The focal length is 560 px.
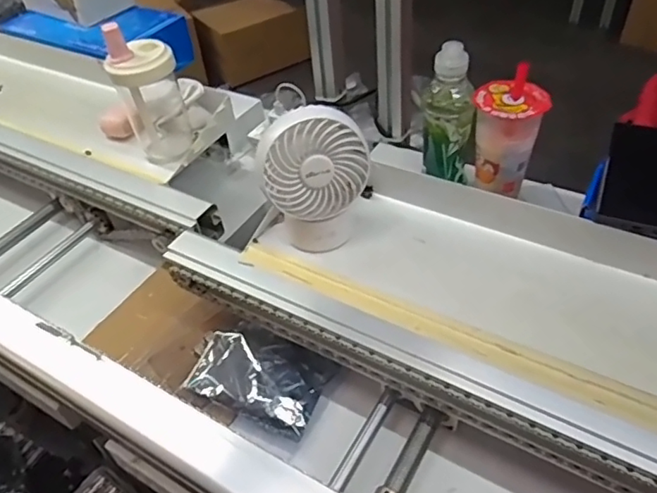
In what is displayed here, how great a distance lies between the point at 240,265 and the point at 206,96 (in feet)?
1.039

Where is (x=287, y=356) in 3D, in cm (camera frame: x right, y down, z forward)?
(-4.6, 12.4, 63.5)

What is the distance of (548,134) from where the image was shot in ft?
6.063

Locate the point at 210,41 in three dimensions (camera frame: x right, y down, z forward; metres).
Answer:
(-0.443, -0.768, 2.099)

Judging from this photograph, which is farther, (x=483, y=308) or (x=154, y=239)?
(x=154, y=239)

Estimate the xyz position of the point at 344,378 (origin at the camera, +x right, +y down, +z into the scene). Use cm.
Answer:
(1.8, 14.7, 62.3)

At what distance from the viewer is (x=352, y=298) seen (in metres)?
0.563

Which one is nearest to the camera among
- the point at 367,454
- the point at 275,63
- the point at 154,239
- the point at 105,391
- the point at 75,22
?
the point at 105,391

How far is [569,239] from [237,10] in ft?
6.334

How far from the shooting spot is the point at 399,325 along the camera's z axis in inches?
21.12

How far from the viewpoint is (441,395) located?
51.0cm

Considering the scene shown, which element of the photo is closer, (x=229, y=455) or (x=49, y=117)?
(x=229, y=455)

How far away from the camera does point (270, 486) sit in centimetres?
44.1

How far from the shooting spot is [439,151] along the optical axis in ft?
2.480

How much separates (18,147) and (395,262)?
23.14 inches

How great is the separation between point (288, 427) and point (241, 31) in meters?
1.739

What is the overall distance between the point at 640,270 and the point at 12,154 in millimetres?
825

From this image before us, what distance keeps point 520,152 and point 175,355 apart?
1.618ft

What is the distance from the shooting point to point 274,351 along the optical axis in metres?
0.639

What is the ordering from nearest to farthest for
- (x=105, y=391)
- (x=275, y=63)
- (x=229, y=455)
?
(x=229, y=455) → (x=105, y=391) → (x=275, y=63)

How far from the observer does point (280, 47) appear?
203.0 centimetres

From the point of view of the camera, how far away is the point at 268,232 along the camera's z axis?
2.090 ft
